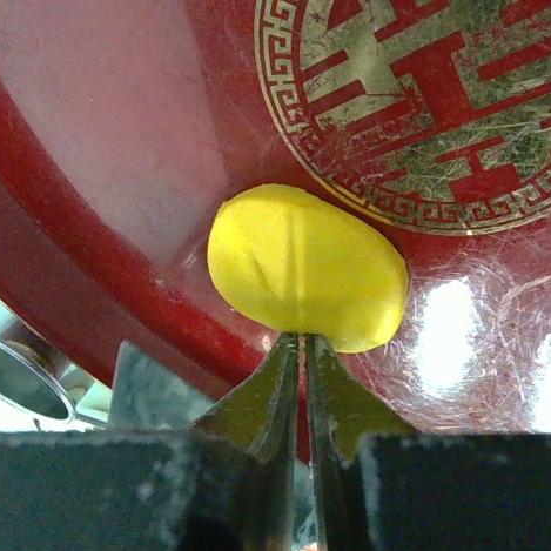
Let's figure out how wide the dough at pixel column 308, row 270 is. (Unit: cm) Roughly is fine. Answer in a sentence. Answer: The real width of the dough at pixel column 308, row 270 is roughly 5 cm.
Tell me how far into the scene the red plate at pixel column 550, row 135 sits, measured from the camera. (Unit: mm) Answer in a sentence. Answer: Relative to the camera, the red plate at pixel column 550, row 135 sits at a depth of 89 mm.
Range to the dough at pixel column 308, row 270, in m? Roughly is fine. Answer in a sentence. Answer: The z-distance from the camera to the dough at pixel column 308, row 270 is 0.13 m.
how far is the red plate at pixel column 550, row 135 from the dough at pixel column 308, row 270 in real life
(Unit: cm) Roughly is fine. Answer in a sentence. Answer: Between the dough at pixel column 308, row 270 and the red plate at pixel column 550, row 135, the distance is 6 cm.
